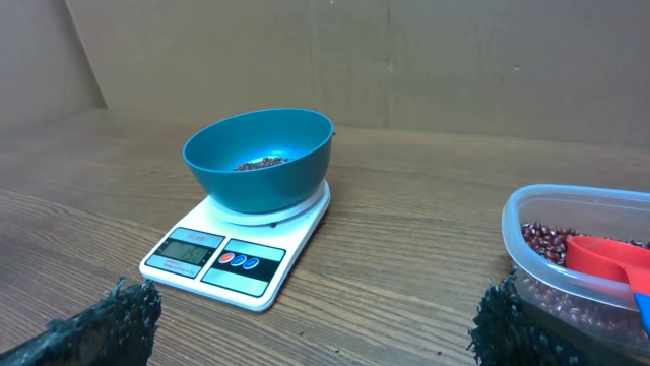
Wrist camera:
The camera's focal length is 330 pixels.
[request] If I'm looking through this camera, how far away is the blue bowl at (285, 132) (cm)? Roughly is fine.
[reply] 45
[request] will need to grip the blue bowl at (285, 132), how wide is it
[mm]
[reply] 138
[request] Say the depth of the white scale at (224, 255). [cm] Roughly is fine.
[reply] 33
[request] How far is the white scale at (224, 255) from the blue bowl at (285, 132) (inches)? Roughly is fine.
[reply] 7
